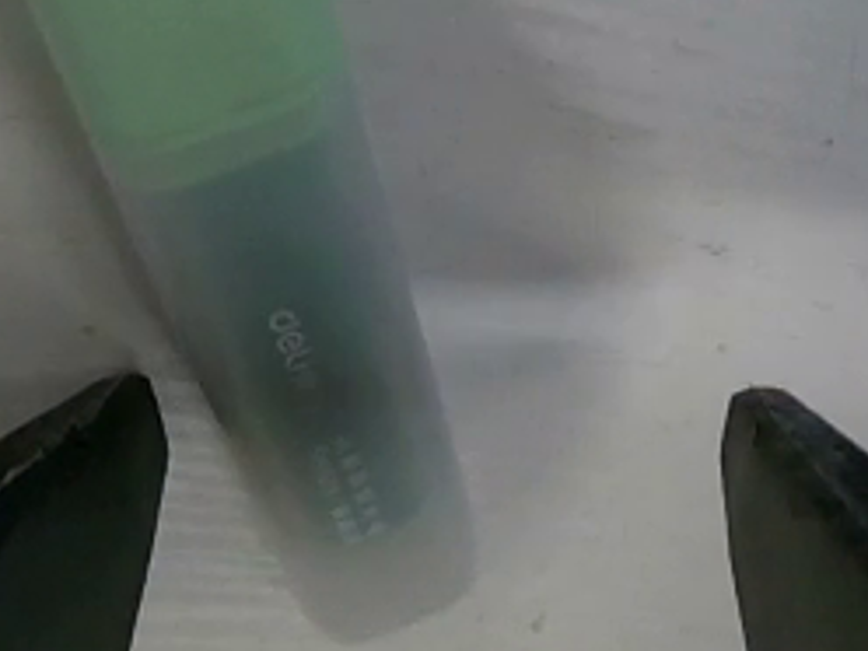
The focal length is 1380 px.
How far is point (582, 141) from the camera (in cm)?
15.4
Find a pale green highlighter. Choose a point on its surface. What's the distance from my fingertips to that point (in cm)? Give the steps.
Where the fingertips would meet: pixel (435, 410), depth ≈ 14.9 cm
Pale green highlighter: pixel (187, 71), depth ≈ 11.6 cm
Forward = object depth - fingertip depth = 11.6 - 14.9 = -3.3 cm
Right of the fingertips ≈ -2.0 cm
Down from the fingertips ≈ -3.2 cm
Distance = √(forward² + right² + down²) = √((-3.3)² + (-2.0)² + (-3.2)²) = 5.0 cm
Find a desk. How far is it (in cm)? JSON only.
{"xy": [862, 71], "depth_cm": 16.3}
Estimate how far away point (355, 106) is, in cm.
13.8
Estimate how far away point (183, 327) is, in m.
0.141
